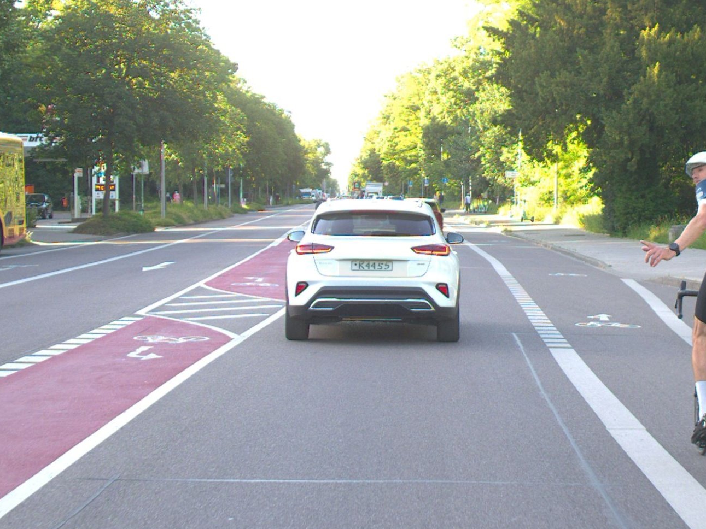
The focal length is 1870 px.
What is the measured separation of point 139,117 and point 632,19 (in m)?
22.8

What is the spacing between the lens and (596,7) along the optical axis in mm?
63003

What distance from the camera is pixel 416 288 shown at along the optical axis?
18.2 meters

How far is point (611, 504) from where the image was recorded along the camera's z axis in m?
9.52

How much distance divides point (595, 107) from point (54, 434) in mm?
49664

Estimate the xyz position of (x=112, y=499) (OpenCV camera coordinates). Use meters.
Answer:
(-1.21, 1.18, 9.52)

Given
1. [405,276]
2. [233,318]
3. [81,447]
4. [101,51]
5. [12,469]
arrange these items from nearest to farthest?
[12,469] < [81,447] < [405,276] < [233,318] < [101,51]

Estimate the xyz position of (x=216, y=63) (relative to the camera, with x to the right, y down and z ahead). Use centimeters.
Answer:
(-564, -822, 7734)

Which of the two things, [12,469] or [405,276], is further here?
[405,276]

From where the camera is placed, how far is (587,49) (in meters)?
64.8

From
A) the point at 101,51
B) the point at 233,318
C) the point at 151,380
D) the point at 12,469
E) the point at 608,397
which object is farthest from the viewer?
the point at 101,51

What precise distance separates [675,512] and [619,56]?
52.4m

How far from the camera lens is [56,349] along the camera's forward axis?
1819cm

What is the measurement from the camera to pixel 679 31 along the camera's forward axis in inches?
2454

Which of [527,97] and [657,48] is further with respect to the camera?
[527,97]

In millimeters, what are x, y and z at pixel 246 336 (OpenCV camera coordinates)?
(-1143, 778, 20299)

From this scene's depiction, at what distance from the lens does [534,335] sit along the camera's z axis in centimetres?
2139

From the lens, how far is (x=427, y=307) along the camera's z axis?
59.7ft

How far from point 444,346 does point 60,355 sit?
412 cm

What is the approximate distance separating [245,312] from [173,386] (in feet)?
31.1

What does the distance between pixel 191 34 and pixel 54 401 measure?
215ft

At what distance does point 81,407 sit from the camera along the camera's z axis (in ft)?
44.1

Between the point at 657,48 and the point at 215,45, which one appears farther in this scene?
the point at 215,45
